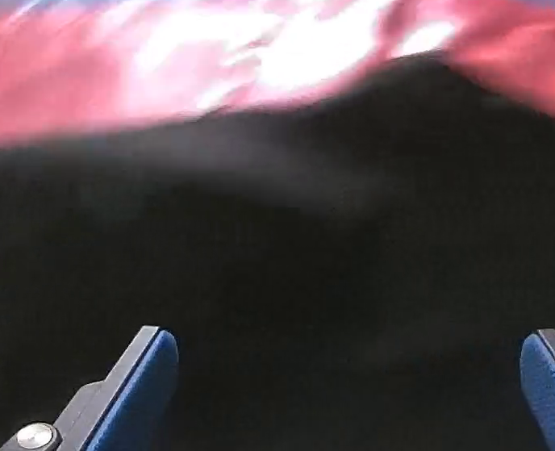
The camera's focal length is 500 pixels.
The camera's distance to the black pants at (319,247) comes out to 0.19 metres.
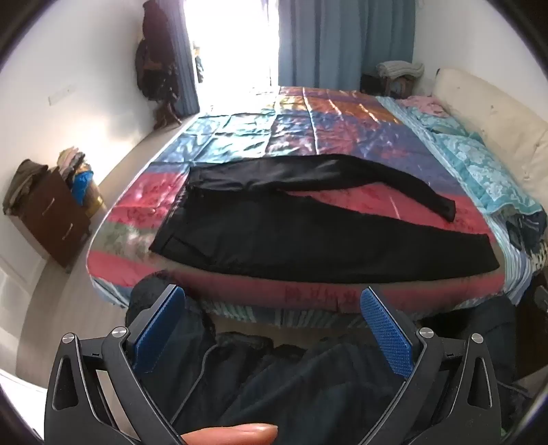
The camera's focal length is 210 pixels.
The camera's distance to the shiny patchwork cover at (308,137) comes out to 0.83 metres.
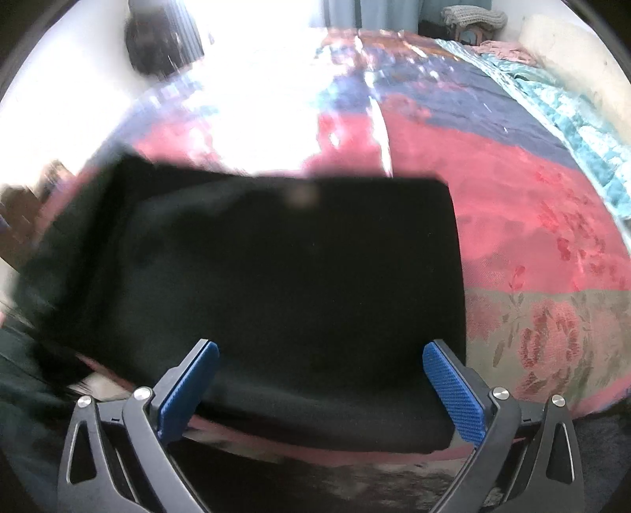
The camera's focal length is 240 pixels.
The camera's distance to the black pants at (284,276) comes out to 0.14 metres.
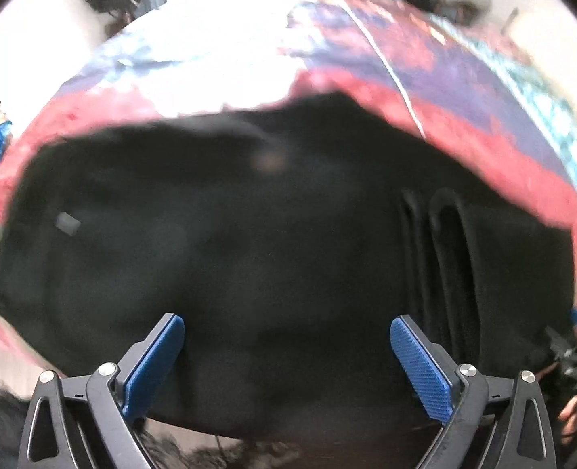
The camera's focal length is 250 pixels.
The camera's distance to point (328,249) comes out to 0.15 metres.
